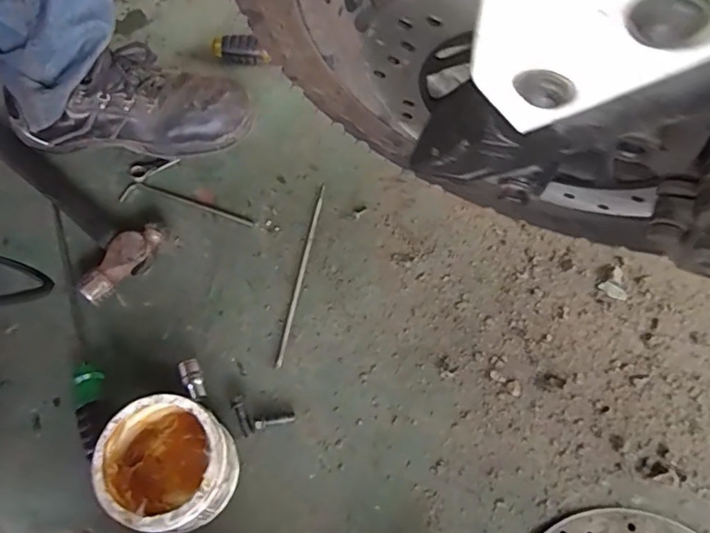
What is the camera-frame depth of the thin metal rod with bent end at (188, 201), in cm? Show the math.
Edges: (120, 195), (254, 221)
True size parallel to the image plane ≈ 15.8 cm
Size in pixels = √((254 − 120)² + (221 − 195)²) = 136 px
Focal length ≈ 540 px
Depth = focal length × true size ÷ size in pixels = 540 × 15.8 ÷ 136 = 62.7 cm
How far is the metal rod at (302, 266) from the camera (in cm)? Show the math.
Edges: (323, 185), (276, 368)
True size parallel to the image plane ≈ 20.4 cm
Size in pixels = √((323 − 276)² + (368 − 185)²) = 189 px
Depth = focal length × true size ÷ size in pixels = 540 × 20.4 ÷ 189 = 58.3 cm
